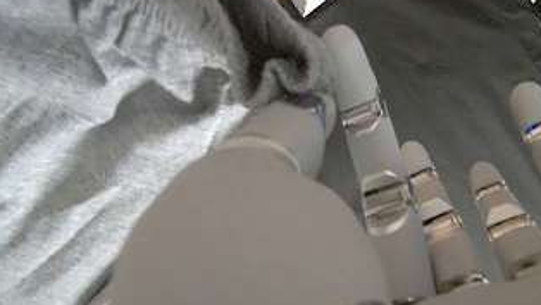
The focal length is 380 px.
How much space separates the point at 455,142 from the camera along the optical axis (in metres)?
0.64

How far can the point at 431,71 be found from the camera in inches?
25.72

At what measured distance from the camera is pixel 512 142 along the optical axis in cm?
62.3

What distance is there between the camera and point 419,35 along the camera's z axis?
66.1 cm

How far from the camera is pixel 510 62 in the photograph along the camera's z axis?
621 millimetres

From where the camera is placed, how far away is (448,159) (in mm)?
638

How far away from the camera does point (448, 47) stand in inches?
25.63
